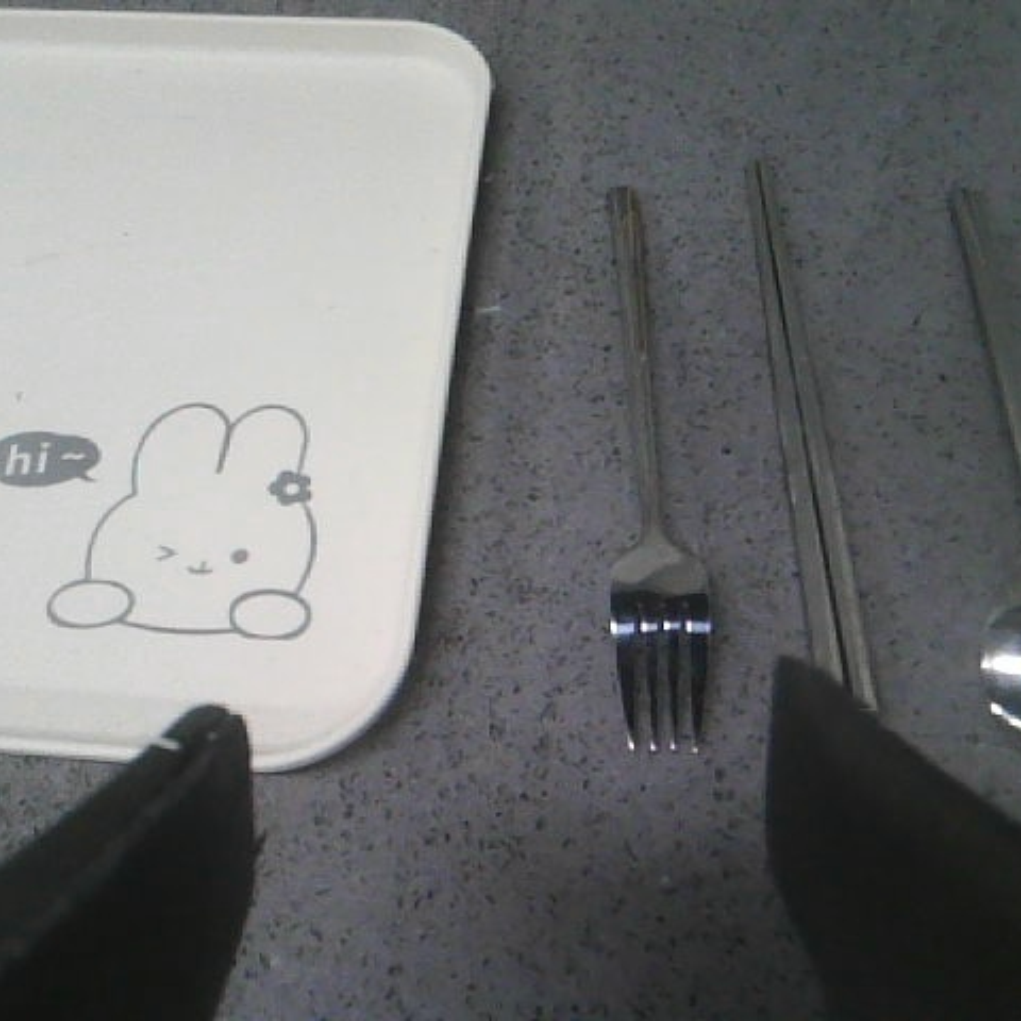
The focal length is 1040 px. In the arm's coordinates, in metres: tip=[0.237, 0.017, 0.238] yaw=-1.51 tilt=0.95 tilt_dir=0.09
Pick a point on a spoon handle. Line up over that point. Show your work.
Spoon handle: pixel (966, 203)
Going straight down, the gripper lands at: (550, 974)
Gap right in the picture ≈ 0.141 m
Gap up in the picture ≈ 0.219 m
Picture right, in the arm's axes = (cos(yaw), sin(yaw)) = (cos(-1.51), sin(-1.51)) = (0.061, -0.998)
Picture up, in the arm's axes = (-sin(yaw), cos(yaw)) = (0.998, 0.061)
Move = gap right * picture right + gap up * picture up = 0.141 * (0.061, -0.998) + 0.219 * (0.998, 0.061) = (0.227, -0.127) m
New position = tip + move = (0.237, 0.017) + (0.227, -0.127) = (0.464, -0.110) m
Length of the move = sqrt(0.227^2 + (-0.127)^2) = 0.260 m
Lined up already (within 0.02 m)? 0.260 >= 0.02, so no
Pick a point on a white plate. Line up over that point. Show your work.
White plate: pixel (111, 232)
Going straight down, the gripper lands at: (550, 974)
Gap right in the picture ≈ -0.132 m
Gap up in the picture ≈ 0.220 m
Picture right, in the arm's axes = (cos(yaw), sin(yaw)) = (cos(-1.51), sin(-1.51)) = (0.061, -0.998)
Picture up, in the arm's axes = (-sin(yaw), cos(yaw)) = (0.998, 0.061)
Move = gap right * picture right + gap up * picture up = -0.132 * (0.061, -0.998) + 0.220 * (0.998, 0.061) = (0.212, 0.145) m
New position = tip + move = (0.237, 0.017) + (0.212, 0.145) = (0.449, 0.162) m
Length of the move = sqrt(0.212^2 + 0.145^2) = 0.257 m
Lined up already (within 0.02 m)? 0.257 >= 0.02, so no
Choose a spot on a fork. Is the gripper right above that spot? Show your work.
Fork: pixel (660, 583)
Going straight down, the gripper lands at: (550, 974)
Gap right in the picture ≈ 0.033 m
Gap up in the picture ≈ 0.090 m
Picture right, in the arm's axes = (cos(yaw), sin(yaw)) = (cos(-1.51), sin(-1.51)) = (0.061, -0.998)
Picture up, in the arm's axes = (-sin(yaw), cos(yaw)) = (0.998, 0.061)
Move = gap right * picture right + gap up * picture up = 0.033 * (0.061, -0.998) + 0.090 * (0.998, 0.061) = (0.092, -0.027) m
New position = tip + move = (0.237, 0.017) + (0.092, -0.027) = (0.329, -0.010) m
Length of the move = sqrt(0.092^2 + (-0.027)^2) = 0.096 m
Lined up (within 0.02 m)? 0.096 >= 0.02, so no
